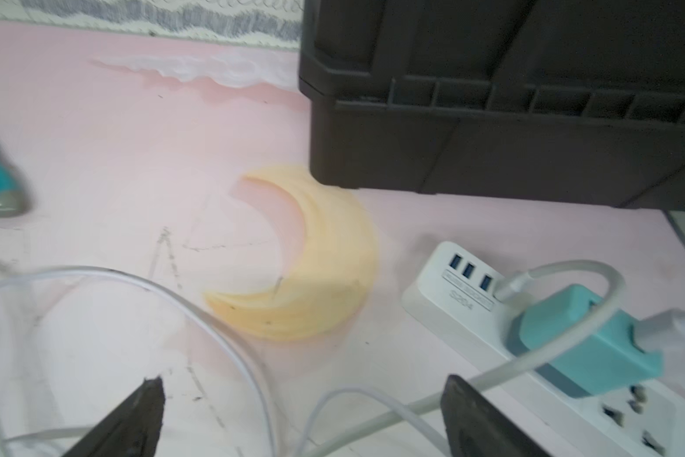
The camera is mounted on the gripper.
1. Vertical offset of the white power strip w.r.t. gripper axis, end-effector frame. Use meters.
0.079 metres down.
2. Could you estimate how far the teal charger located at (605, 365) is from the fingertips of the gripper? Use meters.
0.149 metres.
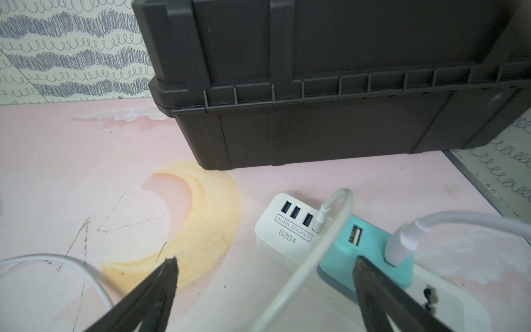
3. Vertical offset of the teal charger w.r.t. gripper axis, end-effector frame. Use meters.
0.006 metres up.
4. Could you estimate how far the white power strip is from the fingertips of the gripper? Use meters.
0.064 metres.
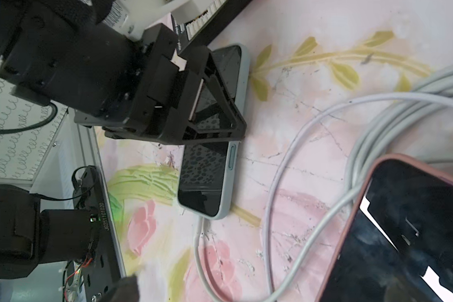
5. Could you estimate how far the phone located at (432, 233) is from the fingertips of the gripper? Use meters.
0.084 metres.
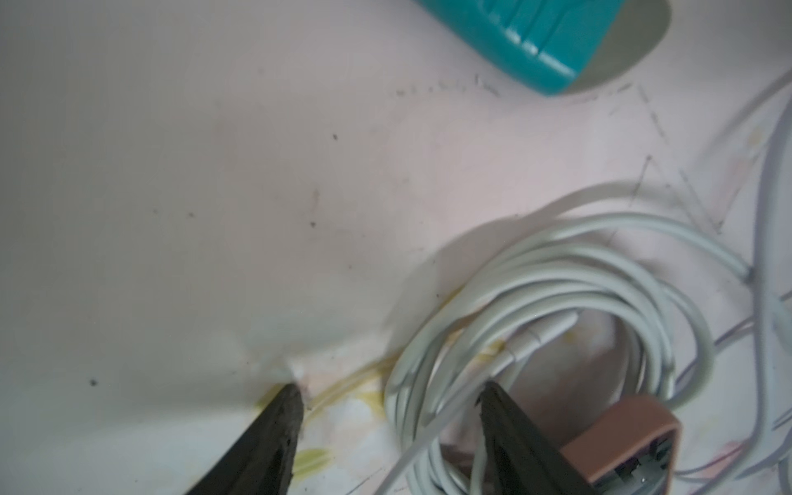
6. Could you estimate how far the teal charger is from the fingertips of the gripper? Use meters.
0.105 metres.
